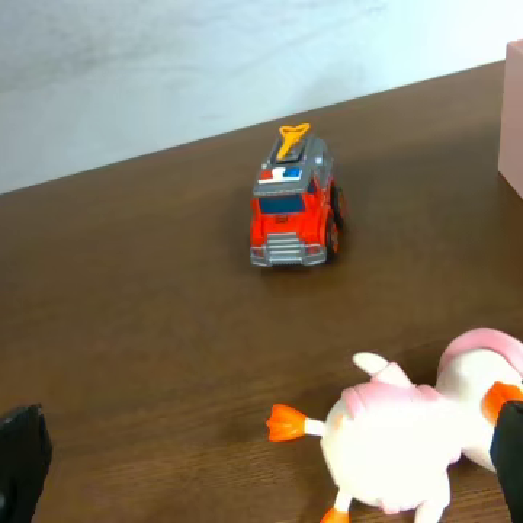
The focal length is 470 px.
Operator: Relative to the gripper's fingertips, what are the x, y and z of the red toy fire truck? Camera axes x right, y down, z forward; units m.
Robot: (0.017, -0.060, 0.230)
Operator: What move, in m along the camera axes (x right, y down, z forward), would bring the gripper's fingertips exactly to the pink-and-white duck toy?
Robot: (0.052, 0.034, 0.096)
